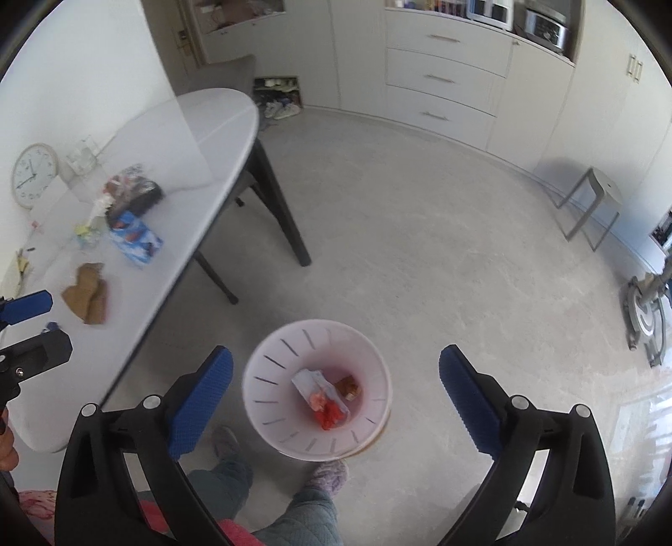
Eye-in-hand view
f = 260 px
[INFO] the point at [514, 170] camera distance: 138.7 centimetres
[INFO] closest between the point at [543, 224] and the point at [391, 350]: The point at [391, 350]
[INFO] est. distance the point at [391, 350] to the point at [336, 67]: 192.8 centimetres
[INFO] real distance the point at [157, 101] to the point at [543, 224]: 216.2 centimetres
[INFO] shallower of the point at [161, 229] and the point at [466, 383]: The point at [466, 383]
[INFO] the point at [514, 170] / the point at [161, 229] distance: 197.8 centimetres
